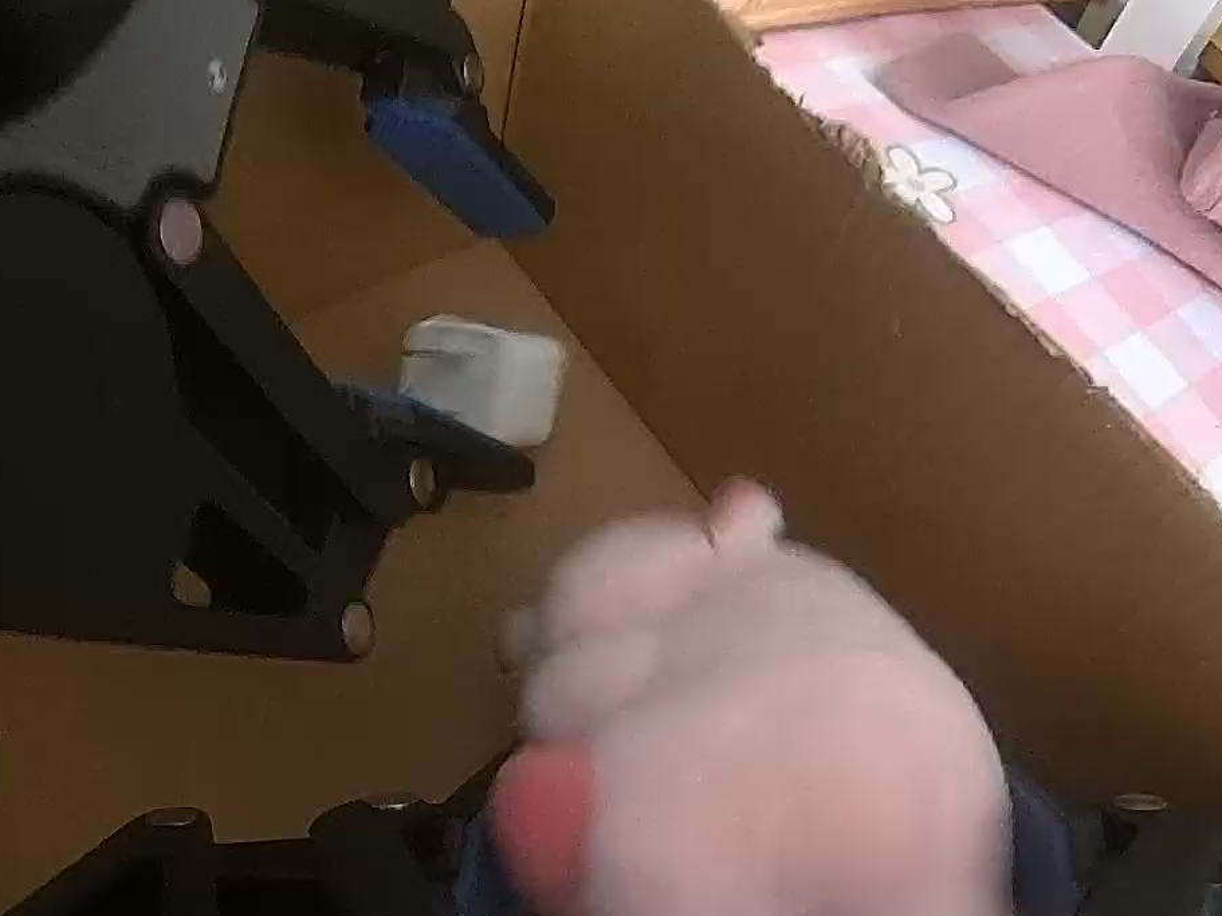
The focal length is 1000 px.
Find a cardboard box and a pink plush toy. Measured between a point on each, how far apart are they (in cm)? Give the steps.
Cardboard box: at (747, 311), depth: about 19.6 cm
Pink plush toy: at (747, 813), depth: about 9.7 cm
Offset in the image plane: about 7.0 cm
Depth offset = 19.6 - 9.7 = 9.9 cm
Distance = sqrt(offset in the image plane^2 + depth offset^2) = sqrt(7.0^2 + 9.9^2) = 12.1 cm
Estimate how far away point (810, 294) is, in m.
0.179
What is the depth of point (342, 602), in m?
0.126
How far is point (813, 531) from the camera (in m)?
0.209
